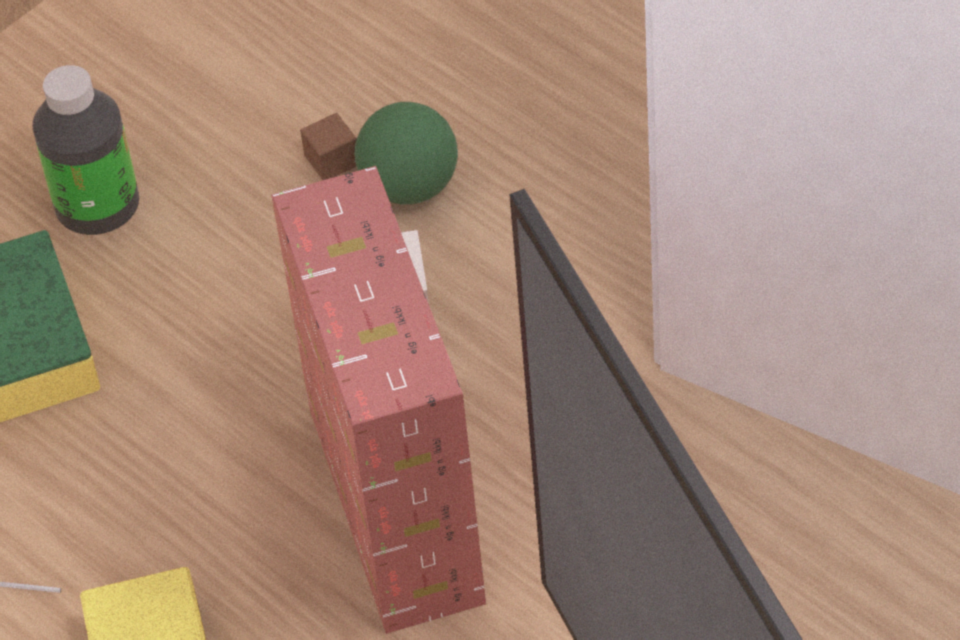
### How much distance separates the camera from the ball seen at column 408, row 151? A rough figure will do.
1.9 metres

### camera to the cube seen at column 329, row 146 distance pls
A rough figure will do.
1.9 metres

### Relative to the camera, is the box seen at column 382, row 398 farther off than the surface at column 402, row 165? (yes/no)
no

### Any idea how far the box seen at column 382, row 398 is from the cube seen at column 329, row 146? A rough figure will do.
0.4 metres

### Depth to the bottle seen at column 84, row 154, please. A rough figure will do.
1.9 metres

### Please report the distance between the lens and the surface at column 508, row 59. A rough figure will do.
2.0 metres

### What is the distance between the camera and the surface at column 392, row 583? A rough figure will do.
1.7 metres

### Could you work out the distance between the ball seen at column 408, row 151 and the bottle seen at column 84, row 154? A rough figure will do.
0.2 metres

